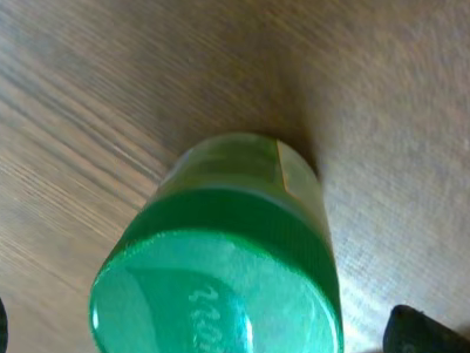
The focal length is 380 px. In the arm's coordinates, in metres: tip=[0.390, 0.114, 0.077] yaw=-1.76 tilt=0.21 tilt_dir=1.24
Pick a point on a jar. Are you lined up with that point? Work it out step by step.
Jar: pixel (217, 299)
Where the gripper would land: (184, 325)
Error right in the image ≈ 0.007 m
Error up in the image ≈ 0.010 m
Image right, in the arm's axes = (cos(yaw), sin(yaw)) = (cos(-1.76), sin(-1.76)) = (-0.188, -0.982)
Image up, in the arm's axes = (-sin(yaw), cos(yaw)) = (0.982, -0.188)
Move = error right × image right + error up × image up = 0.007 × (-0.188, -0.982) + 0.010 × (0.982, -0.188) = (0.009, -0.009) m
New position = tip + move = (0.390, 0.114) + (0.009, -0.009) = (0.399, 0.105) m
Length of the move = √(0.009² + (-0.009)²) = 0.013 m
Lined up (within 0.02 m)? 0.013 < 0.02, so yes
